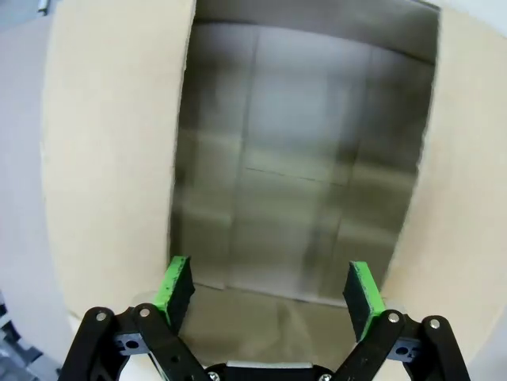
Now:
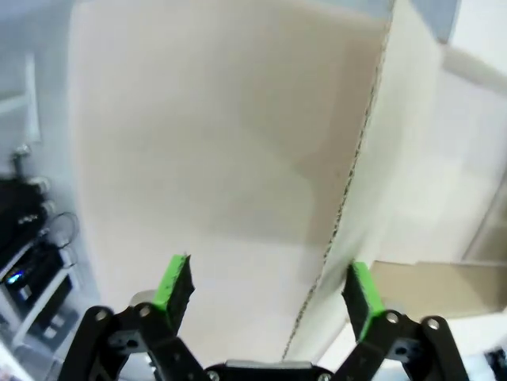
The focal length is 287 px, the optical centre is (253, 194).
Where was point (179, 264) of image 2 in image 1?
on the gripper
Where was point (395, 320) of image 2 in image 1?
on the gripper
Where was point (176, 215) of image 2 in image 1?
[14, 197]
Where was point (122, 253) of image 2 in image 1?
out of view
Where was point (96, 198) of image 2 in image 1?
out of view
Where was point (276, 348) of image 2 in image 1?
hidden
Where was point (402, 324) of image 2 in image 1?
on the gripper
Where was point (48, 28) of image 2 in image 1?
out of view
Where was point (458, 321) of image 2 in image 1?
hidden
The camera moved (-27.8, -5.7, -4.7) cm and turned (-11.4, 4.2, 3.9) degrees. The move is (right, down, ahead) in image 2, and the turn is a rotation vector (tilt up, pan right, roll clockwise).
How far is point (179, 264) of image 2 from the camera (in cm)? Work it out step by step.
In image 1: it moves with the camera, so can't triangulate
Depth ≈ 13.3 cm
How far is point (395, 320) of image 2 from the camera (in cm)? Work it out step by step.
In image 1: it moves with the camera, so can't triangulate
Depth ≈ 9.4 cm
